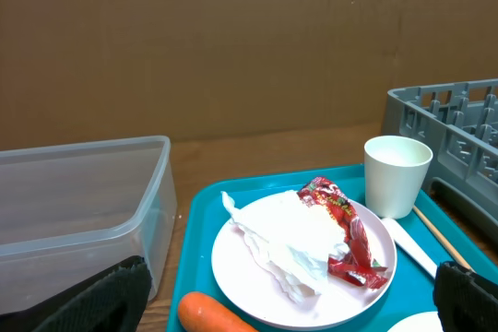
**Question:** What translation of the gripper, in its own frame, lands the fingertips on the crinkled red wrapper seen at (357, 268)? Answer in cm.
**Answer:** Right: 5.9 cm, down: 13.2 cm, forward: 13.5 cm.

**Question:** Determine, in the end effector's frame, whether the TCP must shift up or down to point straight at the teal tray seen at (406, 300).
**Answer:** Down.

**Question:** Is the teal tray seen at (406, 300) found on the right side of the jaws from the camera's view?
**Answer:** Yes.

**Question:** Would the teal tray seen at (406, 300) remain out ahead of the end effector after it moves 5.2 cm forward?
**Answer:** Yes.

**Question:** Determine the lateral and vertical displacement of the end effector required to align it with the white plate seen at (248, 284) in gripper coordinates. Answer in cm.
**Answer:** Left: 4.2 cm, down: 15.6 cm.

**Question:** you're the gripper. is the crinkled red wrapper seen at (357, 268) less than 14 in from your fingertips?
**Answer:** Yes.

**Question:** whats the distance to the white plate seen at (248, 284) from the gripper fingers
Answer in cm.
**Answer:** 21.3 cm.

